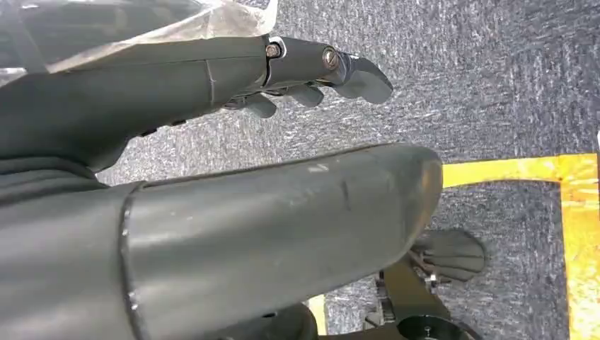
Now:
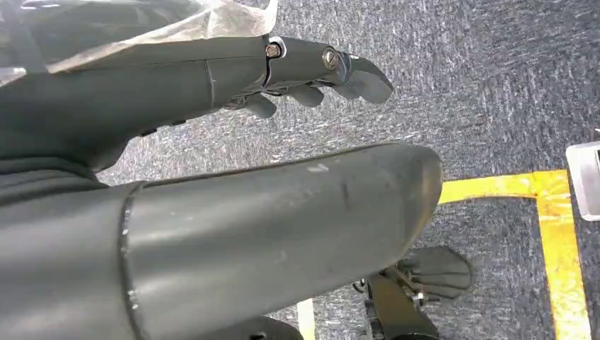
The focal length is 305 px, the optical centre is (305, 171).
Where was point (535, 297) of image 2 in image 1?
[551, 284]
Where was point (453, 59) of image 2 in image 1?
[481, 32]
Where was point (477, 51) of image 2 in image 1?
[507, 23]
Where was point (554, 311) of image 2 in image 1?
[570, 298]
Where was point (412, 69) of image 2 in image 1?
[435, 42]
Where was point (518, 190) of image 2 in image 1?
[541, 173]
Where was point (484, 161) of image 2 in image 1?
[506, 142]
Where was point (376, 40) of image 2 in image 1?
[398, 11]
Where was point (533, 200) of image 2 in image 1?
[557, 184]
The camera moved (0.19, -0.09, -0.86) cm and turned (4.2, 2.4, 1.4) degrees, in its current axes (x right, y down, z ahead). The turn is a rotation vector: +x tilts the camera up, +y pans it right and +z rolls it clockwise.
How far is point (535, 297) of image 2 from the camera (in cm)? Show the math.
Match in image 1: (551, 284)
Lens distortion: small
Corrected for the turn = (551, 284) rotated by (-4.2, -2.4, -1.4) degrees = (540, 300)
Parallax in x = 540 - 535 = 5 px, too small to triangulate
Depth ≈ 49.3 cm
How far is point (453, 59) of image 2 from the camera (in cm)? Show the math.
Match in image 1: (481, 32)
Lens distortion: small
Corrected for the turn = (481, 32) rotated by (-4.2, -2.4, -1.4) degrees = (456, 57)
Parallax in x = 456 - 453 = 3 px, too small to triangulate
Depth ≈ 56.2 cm
